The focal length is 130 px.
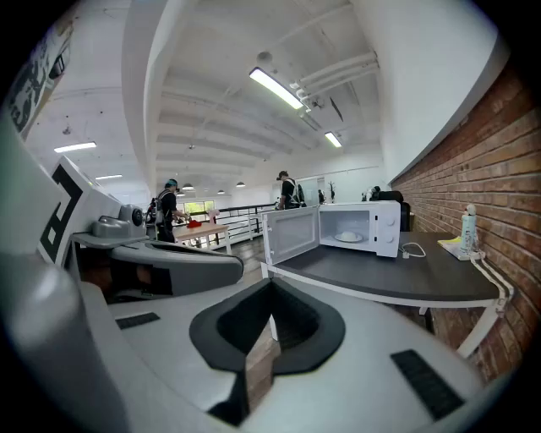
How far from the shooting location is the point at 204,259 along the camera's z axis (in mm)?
80

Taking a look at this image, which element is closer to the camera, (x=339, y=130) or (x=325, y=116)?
(x=325, y=116)

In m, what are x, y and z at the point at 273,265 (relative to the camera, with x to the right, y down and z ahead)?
(0.006, 0.261, 0.623)

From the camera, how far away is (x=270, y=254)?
1.845 ft

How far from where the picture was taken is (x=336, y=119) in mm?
2365

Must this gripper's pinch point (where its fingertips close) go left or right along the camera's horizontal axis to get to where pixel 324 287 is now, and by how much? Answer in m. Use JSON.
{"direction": "right", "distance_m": 0.210}

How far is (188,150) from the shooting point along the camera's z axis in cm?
373.7

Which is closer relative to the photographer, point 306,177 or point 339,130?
point 339,130

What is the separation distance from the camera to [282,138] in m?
4.283

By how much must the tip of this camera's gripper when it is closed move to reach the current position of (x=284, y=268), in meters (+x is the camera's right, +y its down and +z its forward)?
(0.064, 0.199, 0.463)

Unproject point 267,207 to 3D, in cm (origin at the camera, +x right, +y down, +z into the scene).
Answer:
(-18.5, -27.8, 492.7)

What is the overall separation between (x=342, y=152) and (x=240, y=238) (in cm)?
484.1

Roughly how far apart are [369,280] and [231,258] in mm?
502

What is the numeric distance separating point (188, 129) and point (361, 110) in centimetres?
446.4

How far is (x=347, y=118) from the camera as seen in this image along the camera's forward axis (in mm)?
2547

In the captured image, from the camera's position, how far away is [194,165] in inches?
184.16

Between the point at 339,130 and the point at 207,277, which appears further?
the point at 339,130

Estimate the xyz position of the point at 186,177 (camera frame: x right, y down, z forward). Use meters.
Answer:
(-3.829, -1.678, 4.951)

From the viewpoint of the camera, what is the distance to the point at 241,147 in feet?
15.003

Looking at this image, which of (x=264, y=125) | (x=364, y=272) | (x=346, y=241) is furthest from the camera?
(x=264, y=125)

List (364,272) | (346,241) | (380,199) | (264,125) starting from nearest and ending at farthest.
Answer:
(364,272) → (346,241) → (380,199) → (264,125)

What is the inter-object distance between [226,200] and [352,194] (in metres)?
5.289

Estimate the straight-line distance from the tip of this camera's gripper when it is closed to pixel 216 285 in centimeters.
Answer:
4.1

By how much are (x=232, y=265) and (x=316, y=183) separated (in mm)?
5466

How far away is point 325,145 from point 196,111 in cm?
463.1

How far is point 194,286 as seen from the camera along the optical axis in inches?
2.84

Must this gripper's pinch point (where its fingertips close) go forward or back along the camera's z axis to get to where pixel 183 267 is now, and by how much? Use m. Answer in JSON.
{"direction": "back", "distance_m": 0.039}
